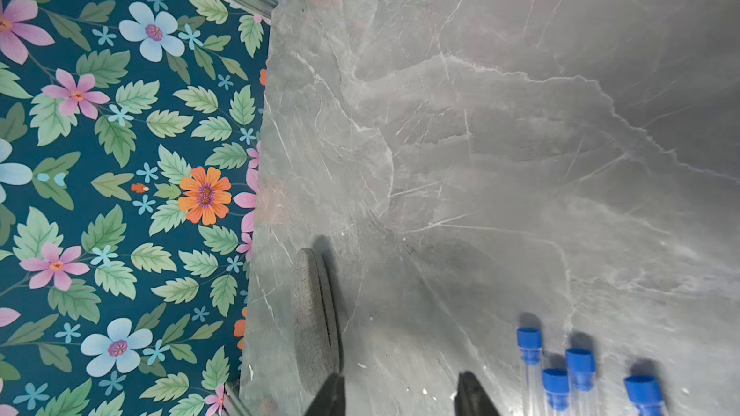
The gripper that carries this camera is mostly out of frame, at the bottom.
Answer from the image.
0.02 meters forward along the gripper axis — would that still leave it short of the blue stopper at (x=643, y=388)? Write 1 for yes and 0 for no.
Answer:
1
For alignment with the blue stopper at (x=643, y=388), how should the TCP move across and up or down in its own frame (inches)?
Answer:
It's 5 inches to the right and 3 inches down in the gripper's frame.
